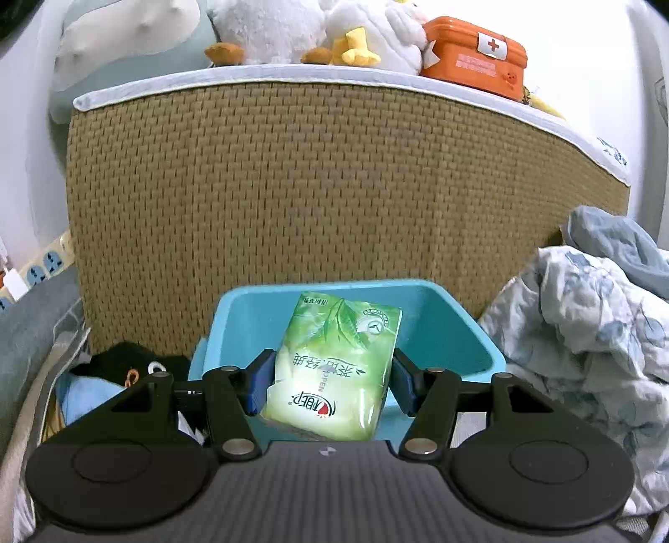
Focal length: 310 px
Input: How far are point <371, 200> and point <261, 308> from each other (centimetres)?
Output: 19.7 centimetres
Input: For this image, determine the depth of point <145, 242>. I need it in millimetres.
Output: 362 millimetres
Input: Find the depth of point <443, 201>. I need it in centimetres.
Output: 41.8 centimetres
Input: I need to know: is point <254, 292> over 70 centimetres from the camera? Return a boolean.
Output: false
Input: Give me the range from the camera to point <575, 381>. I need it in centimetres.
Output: 29.0 centimetres
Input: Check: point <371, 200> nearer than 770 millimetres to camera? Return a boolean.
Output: true
